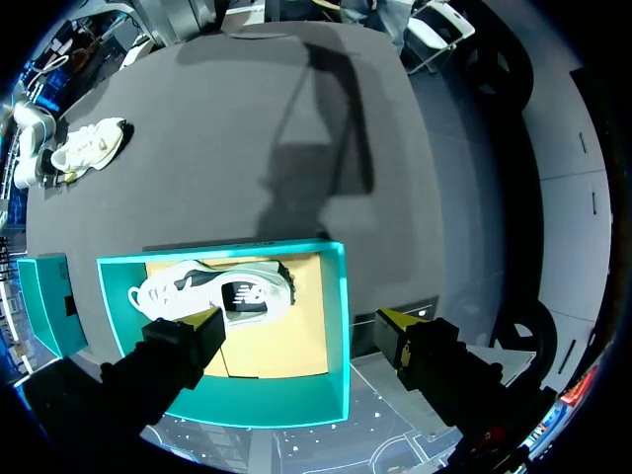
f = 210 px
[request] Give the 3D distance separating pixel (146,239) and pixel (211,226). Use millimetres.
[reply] Close to 160mm.
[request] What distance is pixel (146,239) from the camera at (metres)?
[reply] Depth: 0.335m.
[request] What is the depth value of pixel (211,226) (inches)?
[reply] The camera is 13.8in from pixel (211,226).
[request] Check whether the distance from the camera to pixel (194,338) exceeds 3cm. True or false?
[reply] True.
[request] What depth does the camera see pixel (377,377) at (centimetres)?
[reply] Roughly 28.2cm from the viewpoint.
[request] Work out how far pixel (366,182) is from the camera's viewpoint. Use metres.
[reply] The camera is 0.381m from pixel (366,182).
